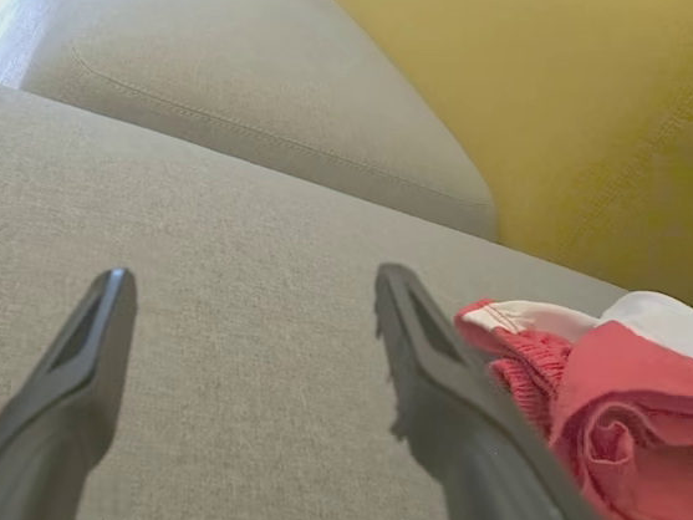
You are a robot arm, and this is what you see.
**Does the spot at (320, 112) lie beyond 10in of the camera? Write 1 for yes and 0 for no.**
1

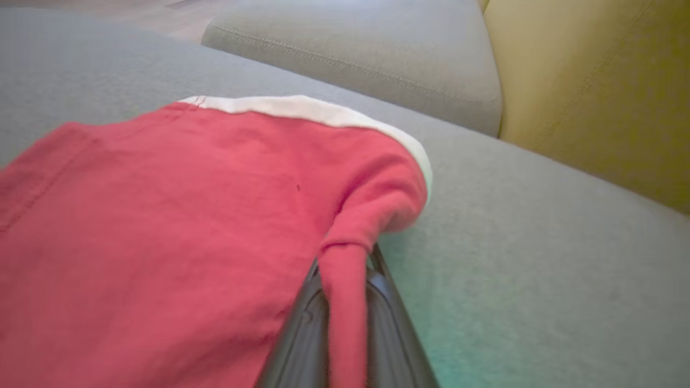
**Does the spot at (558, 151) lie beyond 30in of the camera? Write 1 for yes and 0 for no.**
0

